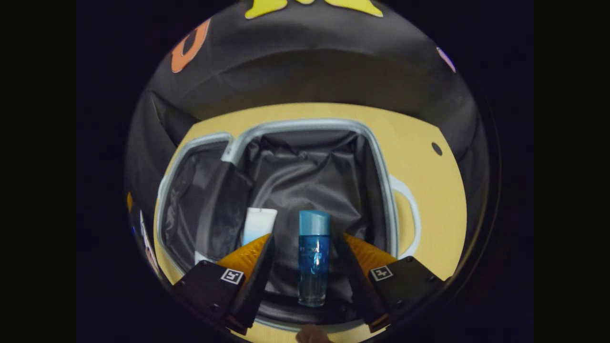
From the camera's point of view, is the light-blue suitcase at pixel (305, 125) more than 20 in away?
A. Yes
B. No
B
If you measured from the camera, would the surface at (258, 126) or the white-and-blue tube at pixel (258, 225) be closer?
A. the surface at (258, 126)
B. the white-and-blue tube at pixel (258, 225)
B
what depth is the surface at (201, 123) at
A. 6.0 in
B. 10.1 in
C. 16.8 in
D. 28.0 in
C
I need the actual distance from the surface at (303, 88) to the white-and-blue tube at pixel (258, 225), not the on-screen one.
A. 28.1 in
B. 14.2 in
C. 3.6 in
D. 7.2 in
B
